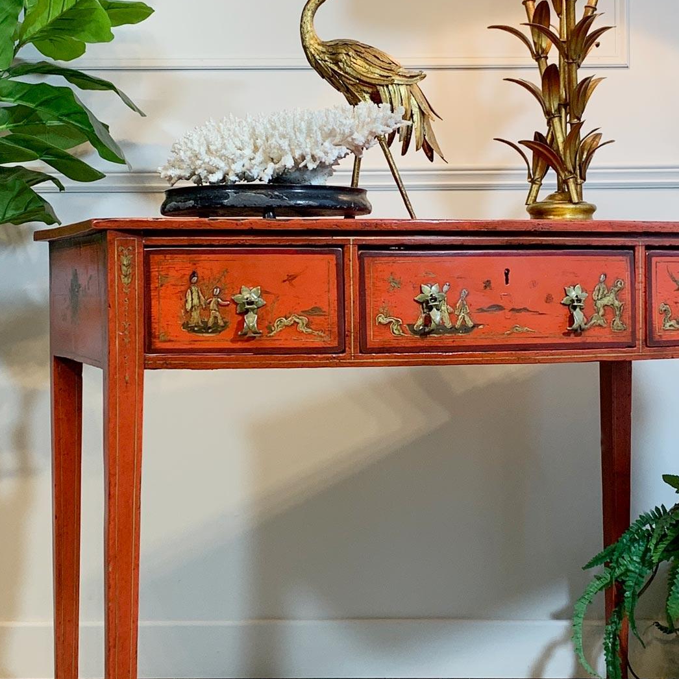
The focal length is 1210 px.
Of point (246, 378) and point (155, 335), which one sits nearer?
point (155, 335)

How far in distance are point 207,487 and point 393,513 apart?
349 mm

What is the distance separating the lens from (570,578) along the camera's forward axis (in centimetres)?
223

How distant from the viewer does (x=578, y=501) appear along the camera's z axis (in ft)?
7.33

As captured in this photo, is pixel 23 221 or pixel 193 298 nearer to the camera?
pixel 193 298

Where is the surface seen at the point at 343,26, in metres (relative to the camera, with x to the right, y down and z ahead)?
(0.01, -0.57, 2.19)

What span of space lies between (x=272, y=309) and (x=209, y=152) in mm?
240

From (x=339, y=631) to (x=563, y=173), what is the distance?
37.2 inches

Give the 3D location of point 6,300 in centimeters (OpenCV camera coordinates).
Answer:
(-61, -7, 228)

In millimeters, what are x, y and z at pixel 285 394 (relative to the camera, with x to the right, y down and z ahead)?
(-100, 101, 2263)

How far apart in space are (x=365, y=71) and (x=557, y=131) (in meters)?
0.34

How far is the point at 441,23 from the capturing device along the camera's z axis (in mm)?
2184

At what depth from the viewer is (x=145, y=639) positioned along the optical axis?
226 centimetres

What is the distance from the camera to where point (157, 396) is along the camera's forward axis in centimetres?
227

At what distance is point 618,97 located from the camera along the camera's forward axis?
7.13 ft

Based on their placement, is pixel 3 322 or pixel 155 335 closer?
pixel 155 335

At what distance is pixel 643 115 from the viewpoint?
2.17 m

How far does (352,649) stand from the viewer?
2.23m

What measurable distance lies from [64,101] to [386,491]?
893 mm

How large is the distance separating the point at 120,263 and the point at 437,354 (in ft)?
1.32

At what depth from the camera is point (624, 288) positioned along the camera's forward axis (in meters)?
1.58
